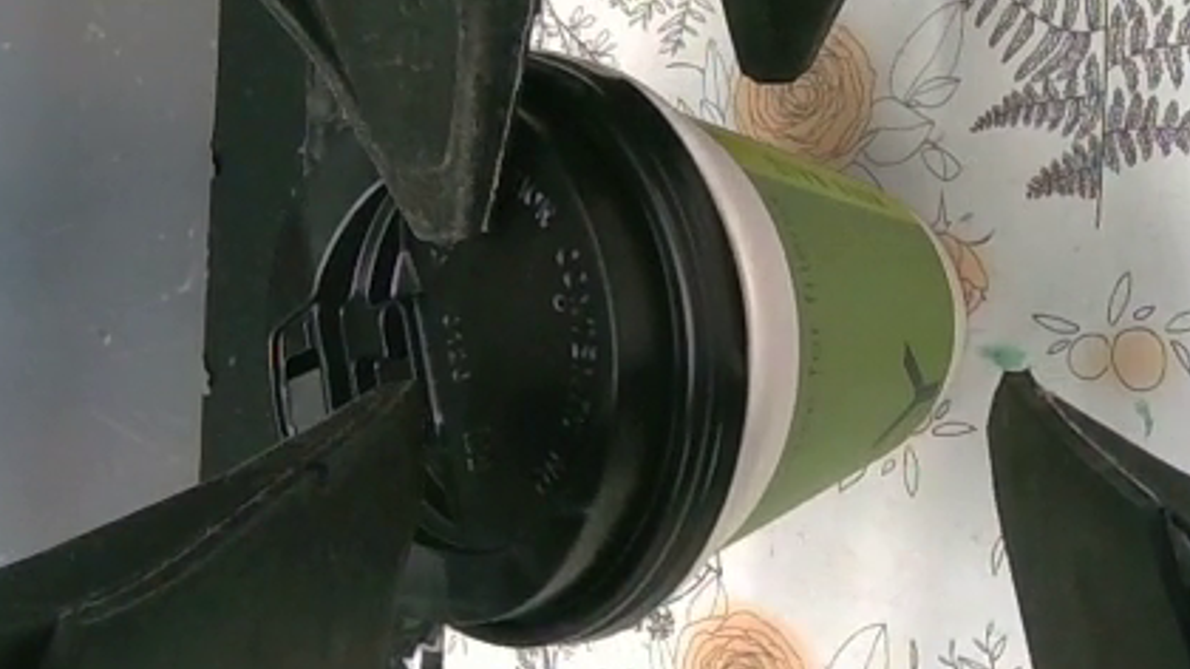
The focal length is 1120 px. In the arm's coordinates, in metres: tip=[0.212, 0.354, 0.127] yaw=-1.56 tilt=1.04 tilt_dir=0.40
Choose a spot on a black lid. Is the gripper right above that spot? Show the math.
Black lid: at (576, 341)
Where the gripper would land: (707, 410)
Offset right in the picture ≈ -0.010 m
Offset up in the picture ≈ 0.009 m
Picture right, in the arm's axes = (cos(yaw), sin(yaw)) = (cos(-1.56), sin(-1.56)) = (0.011, -1.000)
Picture up, in the arm's axes = (-sin(yaw), cos(yaw)) = (1.000, 0.011)
Move = offset right × picture right + offset up × picture up = -0.010 × (0.011, -1.000) + 0.009 × (1.000, 0.011) = (0.009, 0.010) m
New position = tip + move = (0.212, 0.354) + (0.009, 0.010) = (0.221, 0.364) m
Length of the move = √(0.009² + 0.010²) = 0.013 m
Lined up (within 0.02 m)? 0.013 < 0.02, so yes
